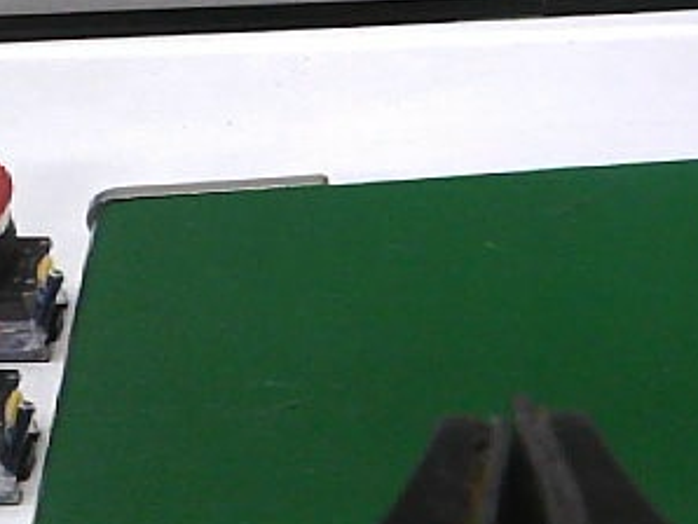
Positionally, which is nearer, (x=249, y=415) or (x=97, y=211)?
(x=249, y=415)

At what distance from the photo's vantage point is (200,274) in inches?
14.57

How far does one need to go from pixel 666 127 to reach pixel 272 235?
20.8cm

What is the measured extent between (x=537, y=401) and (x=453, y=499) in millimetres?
237

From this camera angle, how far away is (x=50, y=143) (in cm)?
52.2

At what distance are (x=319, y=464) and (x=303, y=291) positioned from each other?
63 millimetres

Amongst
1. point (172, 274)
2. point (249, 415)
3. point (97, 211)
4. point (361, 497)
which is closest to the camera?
point (361, 497)

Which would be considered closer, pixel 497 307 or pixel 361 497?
pixel 361 497

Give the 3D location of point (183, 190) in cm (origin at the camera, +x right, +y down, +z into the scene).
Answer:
(-5.5, -2.4, 39.6)

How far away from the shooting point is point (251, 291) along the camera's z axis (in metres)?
0.364

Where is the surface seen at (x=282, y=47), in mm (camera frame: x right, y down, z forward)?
(-32, -103, 556)

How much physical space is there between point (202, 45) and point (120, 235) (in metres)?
0.201

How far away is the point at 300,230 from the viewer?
37.9 cm

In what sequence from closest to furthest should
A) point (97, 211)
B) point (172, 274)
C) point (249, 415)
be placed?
1. point (249, 415)
2. point (172, 274)
3. point (97, 211)

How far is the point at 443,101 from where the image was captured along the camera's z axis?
520 mm

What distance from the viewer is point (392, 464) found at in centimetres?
31.8

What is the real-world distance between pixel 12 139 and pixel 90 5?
8.3 cm

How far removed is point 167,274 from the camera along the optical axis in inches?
14.61

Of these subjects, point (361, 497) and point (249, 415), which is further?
point (249, 415)

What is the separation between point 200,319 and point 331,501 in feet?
0.254

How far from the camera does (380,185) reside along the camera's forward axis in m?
0.390

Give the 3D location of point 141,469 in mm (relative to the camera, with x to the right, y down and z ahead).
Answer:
(-55, 56, 324)

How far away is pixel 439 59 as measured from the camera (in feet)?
1.770
